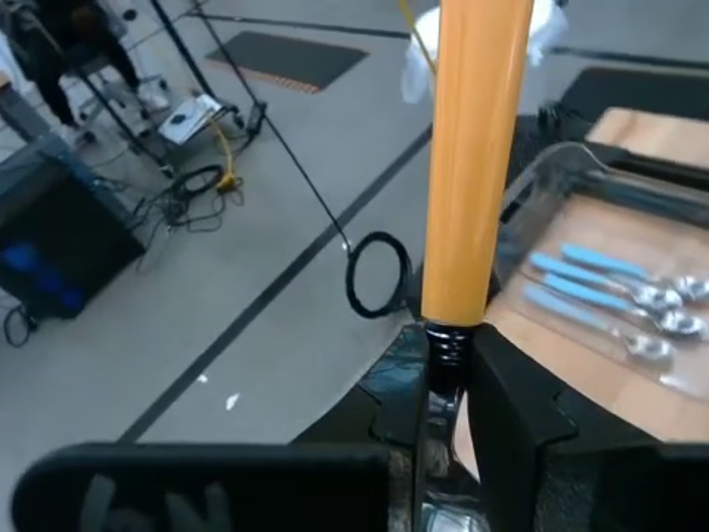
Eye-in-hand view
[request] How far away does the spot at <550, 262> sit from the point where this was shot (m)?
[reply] 0.52 meters
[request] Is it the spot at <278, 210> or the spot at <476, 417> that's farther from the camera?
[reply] the spot at <278, 210>
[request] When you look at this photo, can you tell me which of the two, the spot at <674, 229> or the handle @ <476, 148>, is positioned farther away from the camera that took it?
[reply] the spot at <674, 229>
